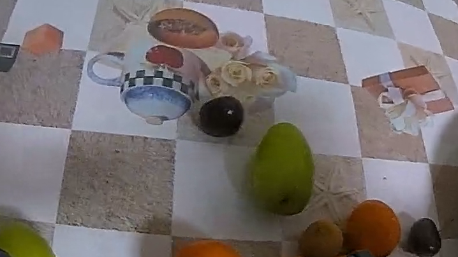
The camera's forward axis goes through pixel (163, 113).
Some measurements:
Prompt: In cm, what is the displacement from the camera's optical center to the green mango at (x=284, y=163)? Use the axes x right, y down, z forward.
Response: (6.3, 1.5, 21.3)

